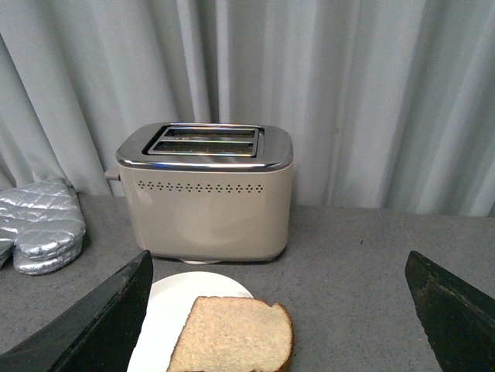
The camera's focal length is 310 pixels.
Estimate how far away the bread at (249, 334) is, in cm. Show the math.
True size: about 13.6 cm
Opposite edges: (180, 334), (292, 334)
Apparent size = 292 - 180 = 112 px
Distance from the camera = focal length * true size / apparent size = 310 * 13.6 / 112 = 37.6 cm
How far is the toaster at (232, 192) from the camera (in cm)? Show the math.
True size: about 23.7 cm
Opposite edges: (124, 192), (291, 192)
Apparent size = 291 - 124 = 167 px
Distance from the camera = focal length * true size / apparent size = 310 * 23.7 / 167 = 44.0 cm
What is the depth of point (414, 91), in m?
0.534
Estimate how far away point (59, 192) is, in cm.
61.8
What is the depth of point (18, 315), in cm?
41.4
